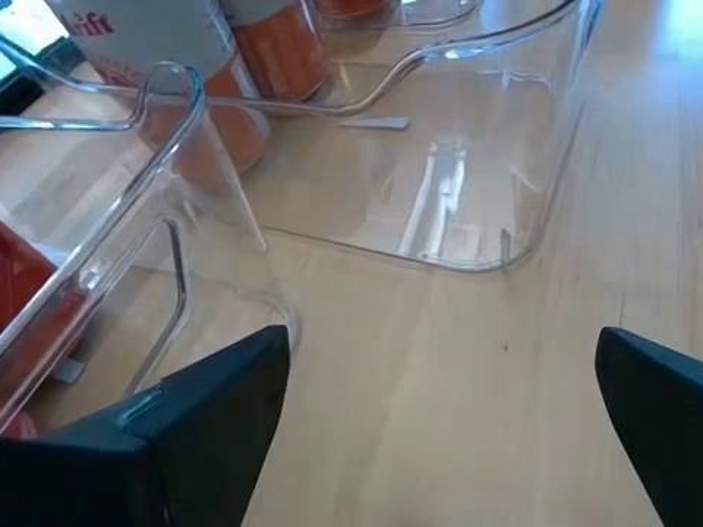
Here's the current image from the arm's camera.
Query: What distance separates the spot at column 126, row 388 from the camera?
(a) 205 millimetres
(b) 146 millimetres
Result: (a) 205 millimetres
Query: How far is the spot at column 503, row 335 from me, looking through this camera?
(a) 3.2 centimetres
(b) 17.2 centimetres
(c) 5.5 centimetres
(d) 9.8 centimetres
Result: (b) 17.2 centimetres
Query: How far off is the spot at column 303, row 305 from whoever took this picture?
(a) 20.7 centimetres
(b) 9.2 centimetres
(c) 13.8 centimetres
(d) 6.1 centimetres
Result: (a) 20.7 centimetres
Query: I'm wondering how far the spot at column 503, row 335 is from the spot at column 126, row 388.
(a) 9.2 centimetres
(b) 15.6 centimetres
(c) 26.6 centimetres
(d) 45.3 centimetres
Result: (b) 15.6 centimetres
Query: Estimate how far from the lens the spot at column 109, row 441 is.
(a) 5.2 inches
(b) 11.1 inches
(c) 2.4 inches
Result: (c) 2.4 inches
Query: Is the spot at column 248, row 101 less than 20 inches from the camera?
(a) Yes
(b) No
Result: (a) Yes
